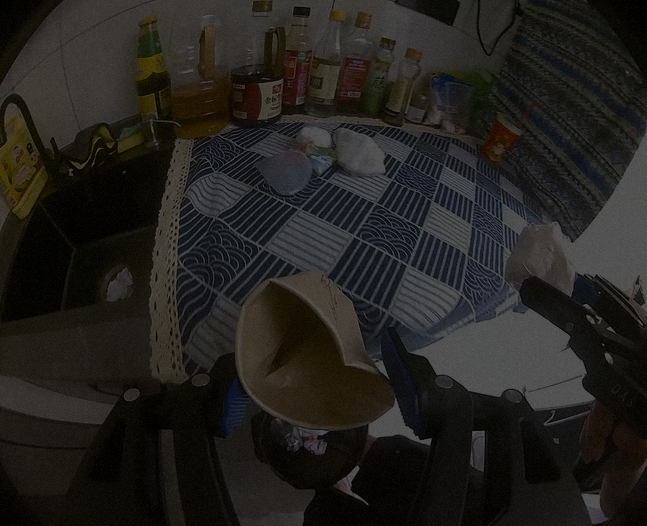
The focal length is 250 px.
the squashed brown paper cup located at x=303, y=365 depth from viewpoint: 109 millimetres
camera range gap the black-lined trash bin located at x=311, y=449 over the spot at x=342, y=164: 132 millimetres
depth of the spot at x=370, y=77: 431 millimetres
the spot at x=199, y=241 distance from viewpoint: 261 millimetres
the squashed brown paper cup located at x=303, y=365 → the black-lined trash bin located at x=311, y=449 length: 530 millimetres
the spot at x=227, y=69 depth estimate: 315 millimetres
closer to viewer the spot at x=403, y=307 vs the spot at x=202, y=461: The spot at x=202, y=461
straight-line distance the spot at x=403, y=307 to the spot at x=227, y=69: 479 millimetres
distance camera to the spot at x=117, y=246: 437 millimetres
